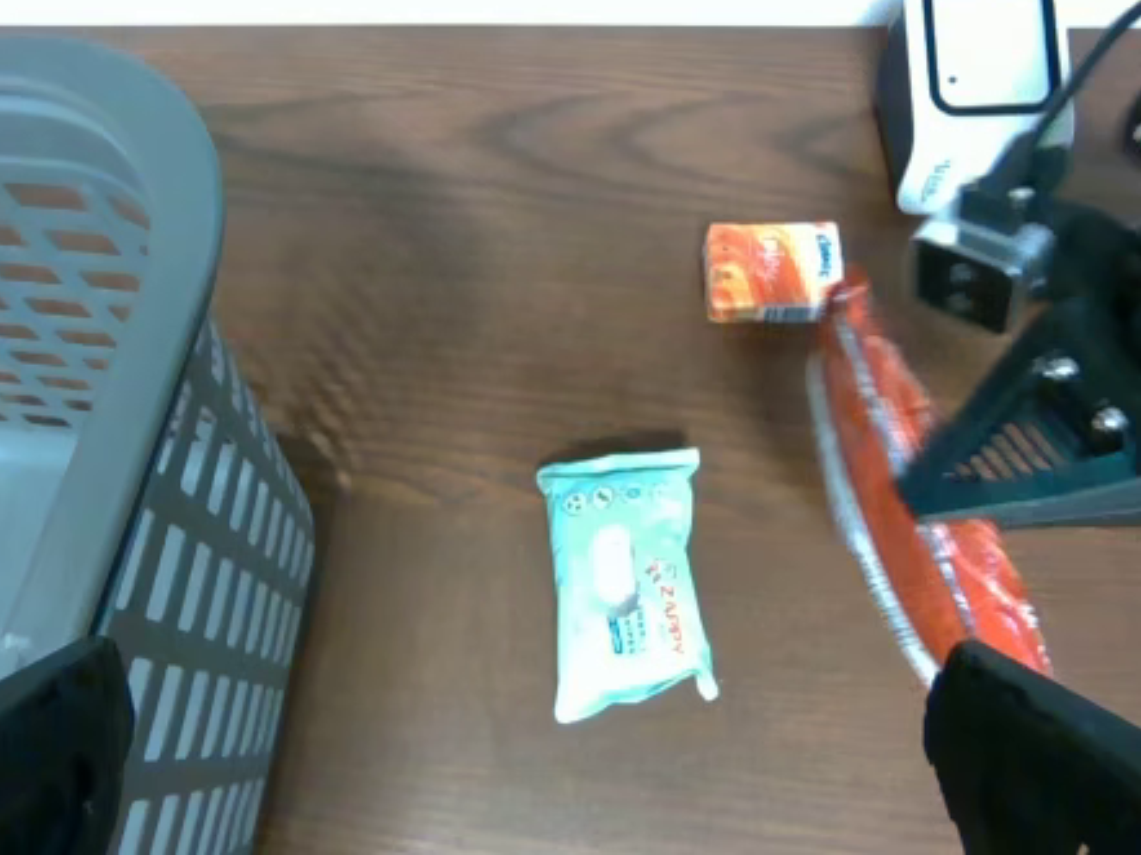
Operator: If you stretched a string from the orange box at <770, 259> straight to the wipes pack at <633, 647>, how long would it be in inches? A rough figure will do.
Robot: 9 in or so.
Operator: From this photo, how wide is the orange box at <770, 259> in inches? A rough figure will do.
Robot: It's about 3 in across.
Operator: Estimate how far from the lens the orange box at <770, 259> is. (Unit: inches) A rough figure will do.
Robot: Around 19 in.
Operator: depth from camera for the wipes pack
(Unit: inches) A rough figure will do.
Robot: Around 15 in.
